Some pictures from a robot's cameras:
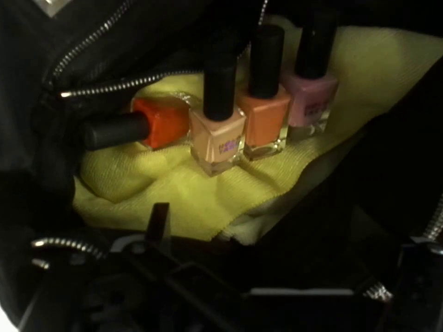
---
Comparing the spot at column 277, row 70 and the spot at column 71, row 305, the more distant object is the spot at column 277, row 70.
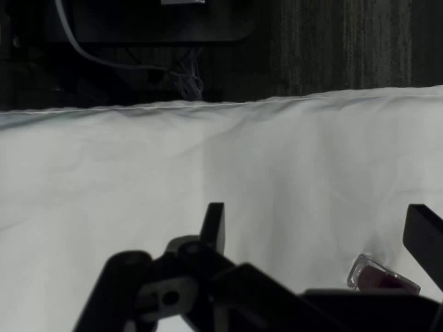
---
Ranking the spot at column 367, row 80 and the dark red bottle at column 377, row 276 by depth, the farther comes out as the spot at column 367, row 80.
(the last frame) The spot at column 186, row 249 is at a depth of 11 cm.
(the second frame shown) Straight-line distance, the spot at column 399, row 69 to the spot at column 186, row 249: 127 cm.
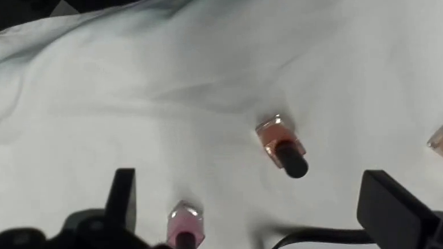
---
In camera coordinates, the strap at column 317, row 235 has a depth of 43 cm.
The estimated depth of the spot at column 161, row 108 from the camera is 38 cm.
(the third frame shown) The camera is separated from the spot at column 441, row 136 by 41 cm.
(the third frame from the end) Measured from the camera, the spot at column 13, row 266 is 11 cm away.
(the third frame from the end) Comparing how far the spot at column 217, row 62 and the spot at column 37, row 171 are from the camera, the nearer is the spot at column 37, row 171.
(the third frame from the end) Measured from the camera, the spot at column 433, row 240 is 15 cm away.
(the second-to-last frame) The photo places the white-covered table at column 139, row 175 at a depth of 25 cm.
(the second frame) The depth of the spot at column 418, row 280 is 25 cm.
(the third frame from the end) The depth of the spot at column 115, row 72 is 17 cm.
